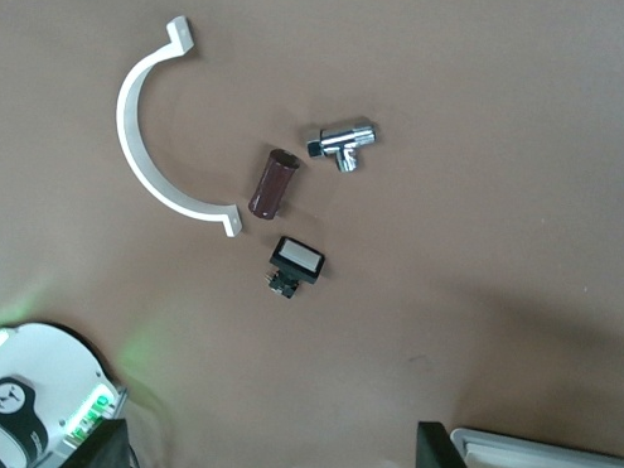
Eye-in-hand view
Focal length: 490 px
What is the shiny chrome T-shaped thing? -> a metal pipe fitting or valve
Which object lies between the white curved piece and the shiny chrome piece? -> the dark brown cylinder
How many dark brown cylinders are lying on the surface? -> one
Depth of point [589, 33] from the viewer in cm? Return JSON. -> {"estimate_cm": 36.4}
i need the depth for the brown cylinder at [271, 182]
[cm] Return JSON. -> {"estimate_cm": 44.7}
